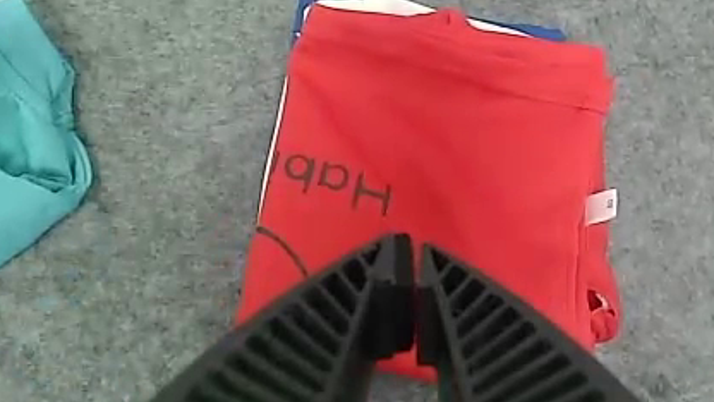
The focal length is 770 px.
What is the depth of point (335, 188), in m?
0.338
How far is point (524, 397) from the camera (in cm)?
9.5
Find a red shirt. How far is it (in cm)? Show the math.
Pixel: (438, 165)
Edges: (268, 151), (603, 179)
Span in the image = sqrt((603 - 268)^2 + (179 - 151)^2) = 336 px
Physical span ≈ 15.2 cm
Depth = focal length * physical span / span in the image = 770 * 15.2 / 336 = 34.8 cm
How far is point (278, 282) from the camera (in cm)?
31.9
